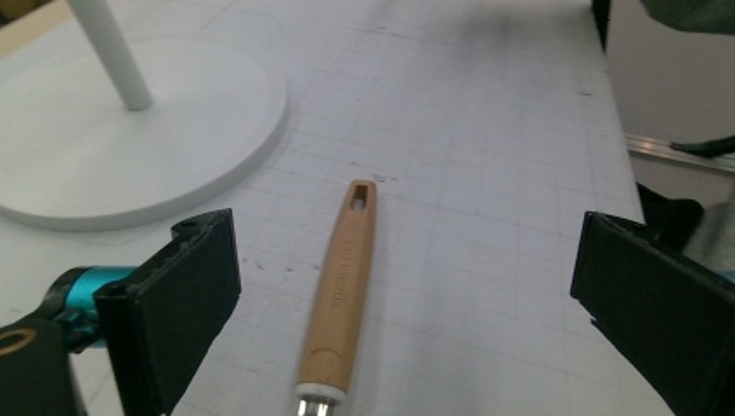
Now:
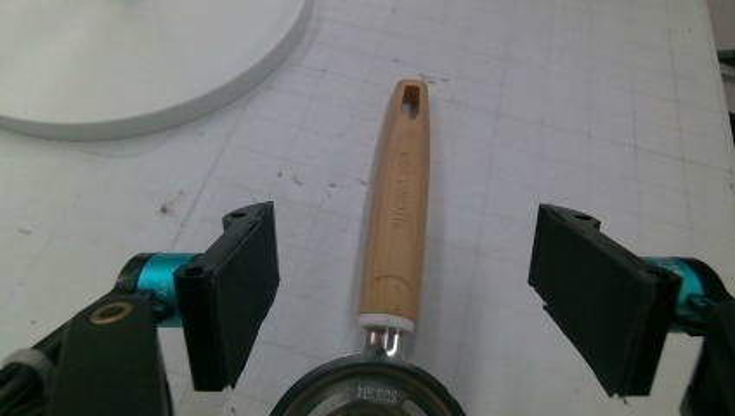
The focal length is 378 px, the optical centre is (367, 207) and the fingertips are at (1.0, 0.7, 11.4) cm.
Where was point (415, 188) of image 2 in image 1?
[354, 271]
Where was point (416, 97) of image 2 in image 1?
[365, 194]
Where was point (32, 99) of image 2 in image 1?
[45, 197]
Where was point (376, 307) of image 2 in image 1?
[310, 377]
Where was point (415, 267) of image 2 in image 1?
[348, 341]
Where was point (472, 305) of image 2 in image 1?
[405, 379]
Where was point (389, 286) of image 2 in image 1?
[323, 358]
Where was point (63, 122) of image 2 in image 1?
[67, 216]
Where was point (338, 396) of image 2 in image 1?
out of view
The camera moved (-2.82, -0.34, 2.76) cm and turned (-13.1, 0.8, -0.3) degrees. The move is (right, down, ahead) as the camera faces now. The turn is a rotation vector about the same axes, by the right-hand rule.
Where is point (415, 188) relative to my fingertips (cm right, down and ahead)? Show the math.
Same point in image 1: (354, 271)
Lens distortion: small
With the camera's turn undone = (354, 271) rotated by (13.1, -0.8, 0.3) degrees = (349, 184)
Disparity in x = 349 - 415 = -66 px
Pixels from centre = 349 - 367 = -18 px
Depth = (focal length × move right - pixels from centre × move ahead) / disparity = (378 × (-2.82) - (-18) × 2.76) / (-66) = (-1065.96 - (-49.68)) / (-66) = -1016.28 / (-66) = 15.4 cm
Right of the camera = (x - centre x) × depth / focal length = (415 - 367) × 15.4 / 378 = 2.0 cm
Down from the camera = (y - centre y) × depth / focal length = (188 - 207) × 15.4 / 378 = -0.8 cm
Offset = (right, down, depth) - fingertips = (2.0, -0.8, 15.4) - (1.0, 0.7, 11.4) = (1.0, -1.5, 4.0) cm
Is that point where the fingertips would close? no
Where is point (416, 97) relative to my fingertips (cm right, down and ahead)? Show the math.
Same point in image 1: (365, 194)
Lens distortion: small
With the camera's turn undone = (365, 194) rotated by (13.1, -0.8, 0.3) degrees = (360, 105)
Disparity in x = 360 - 416 = -56 px
Pixels from centre = 360 - 367 = -7 px
Depth = (focal length × move right - pixels from centre × move ahead) / disparity = (378 × (-2.82) - (-7) × 2.76) / (-56) = (-1065.96 - (-19.32)) / (-56) = -1046.64 / (-56) = 18.7 cm
Right of the camera = (x - centre x) × depth / focal length = (416 - 367) × 18.7 / 378 = 2.4 cm
Down from the camera = (y - centre y) × depth / focal length = (97 - 207) × 18.7 / 378 = -5.4 cm
Offset = (right, down, depth) - fingertips = (2.4, -5.4, 18.7) - (1.0, 0.7, 11.4) = (1.4, -6.1, 7.3) cm
Is that point where the fingertips would close? no
